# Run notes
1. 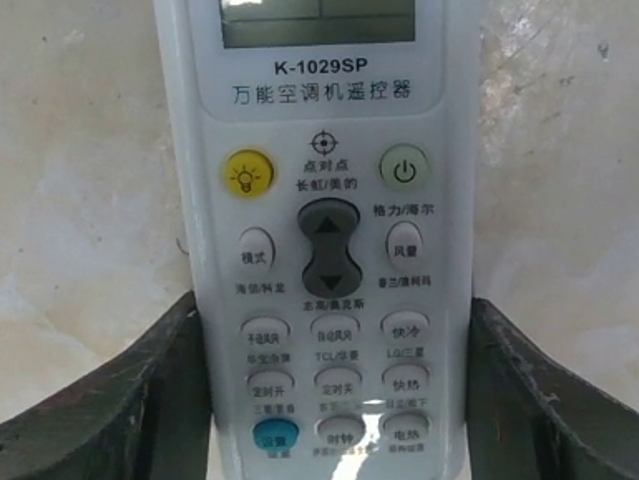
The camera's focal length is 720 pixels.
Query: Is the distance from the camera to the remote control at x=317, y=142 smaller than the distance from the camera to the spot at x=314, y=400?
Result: Yes.
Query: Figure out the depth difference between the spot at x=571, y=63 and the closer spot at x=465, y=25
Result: ~25 millimeters.
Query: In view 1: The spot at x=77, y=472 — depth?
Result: ~68 millimeters.
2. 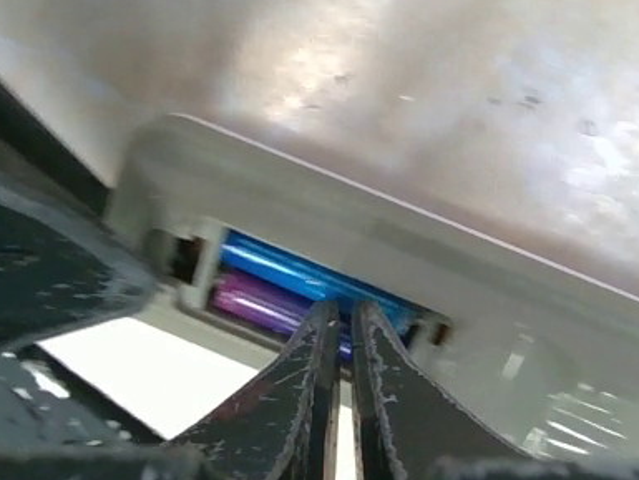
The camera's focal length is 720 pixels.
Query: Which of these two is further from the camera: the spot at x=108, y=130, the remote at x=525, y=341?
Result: The spot at x=108, y=130.
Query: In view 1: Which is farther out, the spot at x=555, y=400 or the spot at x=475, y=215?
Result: The spot at x=475, y=215.
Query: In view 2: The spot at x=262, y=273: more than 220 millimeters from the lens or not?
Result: No.
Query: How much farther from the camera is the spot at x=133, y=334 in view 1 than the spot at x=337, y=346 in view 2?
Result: 33 millimeters.
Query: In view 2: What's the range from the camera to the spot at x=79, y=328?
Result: ~141 millimeters.
